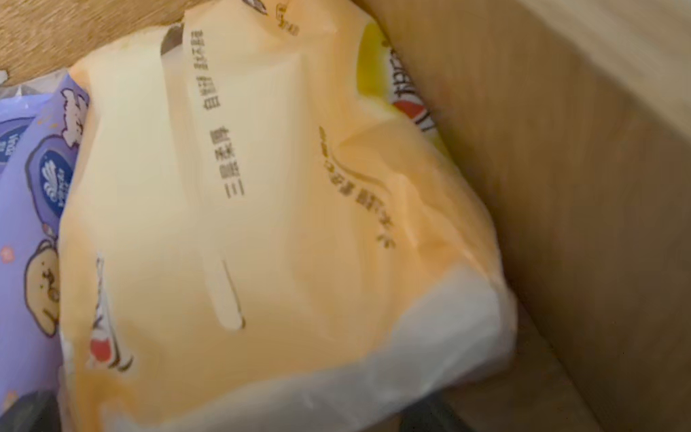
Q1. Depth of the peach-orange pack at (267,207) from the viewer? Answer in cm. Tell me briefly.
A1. It's 10.2 cm away.

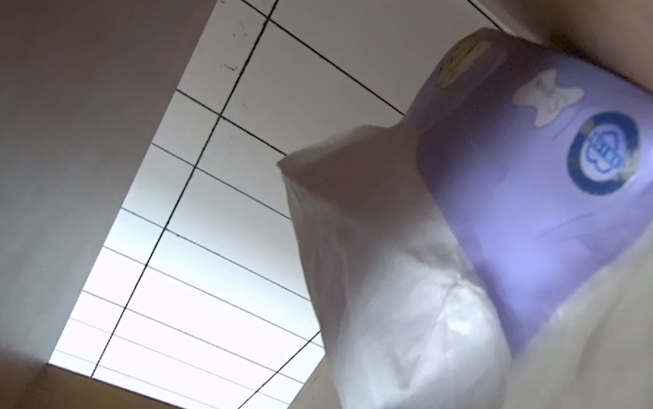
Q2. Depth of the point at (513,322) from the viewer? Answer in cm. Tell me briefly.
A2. It's 10.9 cm away.

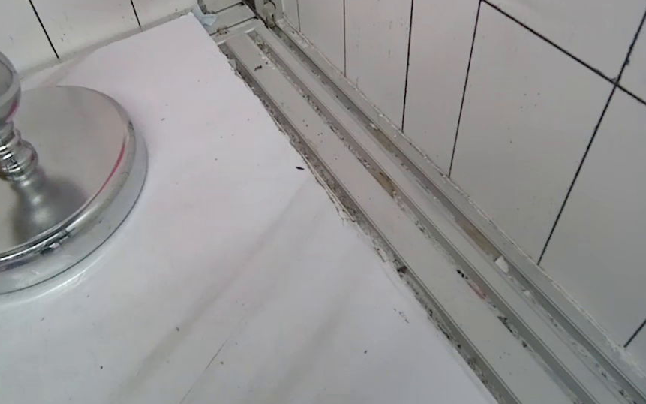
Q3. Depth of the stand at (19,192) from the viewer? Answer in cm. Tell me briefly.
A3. It's 29.6 cm away.

